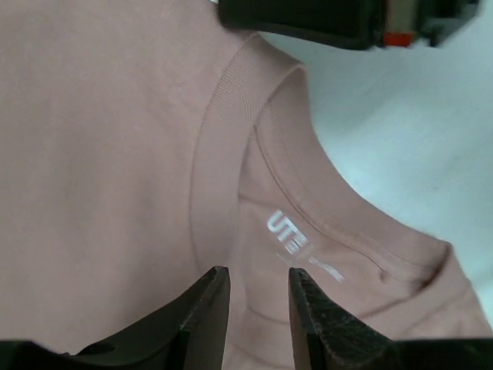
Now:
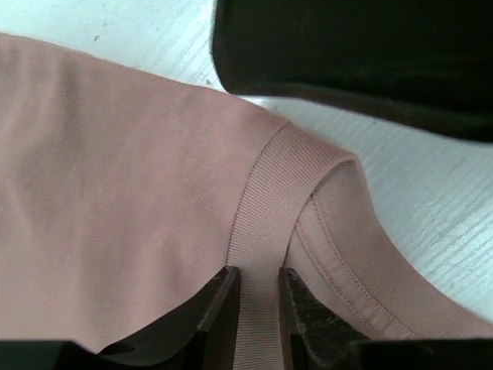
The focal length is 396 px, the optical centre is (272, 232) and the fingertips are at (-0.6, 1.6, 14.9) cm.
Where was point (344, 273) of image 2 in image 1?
[287, 170]
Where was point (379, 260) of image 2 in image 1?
[313, 160]
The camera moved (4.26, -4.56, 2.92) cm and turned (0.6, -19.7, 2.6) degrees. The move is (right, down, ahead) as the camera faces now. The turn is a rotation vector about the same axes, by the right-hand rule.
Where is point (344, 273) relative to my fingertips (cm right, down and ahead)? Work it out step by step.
Match in image 1: (287, 170)
Lens distortion: small
With the camera's turn undone = (287, 170) rotated by (-0.6, 19.7, -2.6) degrees = (428, 166)
Shift in y = 166 - 273 = -107 px
Pixels from centre = 166 - 232 = -66 px
Depth = (focal length * move down - pixels from centre * move ahead) / shift = (396 * (-4.56) - (-66) * 2.92) / (-107) = (-1805.76 - (-192.72)) / (-107) = -1613.04 / (-107) = 15.1 cm
Right of the camera = (x - centre x) * depth / focal length = (344 - 272) * 15.1 / 396 = 2.7 cm
Down from the camera = (y - centre y) * depth / focal length = (273 - 232) * 15.1 / 396 = 1.6 cm
From the fingertips = (right, down, depth) - fingertips = (2.7, 1.6, 15.1) - (-0.6, 1.6, 14.9) = (3.3, 0.0, 0.2) cm
Would closing now pinch that exact spot? maybe
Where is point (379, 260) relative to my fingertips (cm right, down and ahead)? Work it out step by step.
Match in image 1: (313, 160)
Lens distortion: small
With the camera's turn undone = (313, 160) rotated by (-0.6, 19.7, -2.6) degrees = (458, 152)
Shift in y = 152 - 260 = -108 px
Pixels from centre = 152 - 232 = -80 px
Depth = (focal length * move down - pixels from centre * move ahead) / shift = (396 * (-4.56) - (-80) * 2.92) / (-108) = (-1805.76 - (-233.6)) / (-108) = -1572.16 / (-108) = 14.6 cm
Right of the camera = (x - centre x) * depth / focal length = (379 - 272) * 14.6 / 396 = 3.9 cm
Down from the camera = (y - centre y) * depth / focal length = (260 - 232) * 14.6 / 396 = 1.0 cm
From the fingertips = (right, down, depth) - fingertips = (3.9, 1.0, 14.6) - (-0.6, 1.6, 14.9) = (4.5, -0.6, -0.3) cm
Would closing now pinch that exact spot? maybe
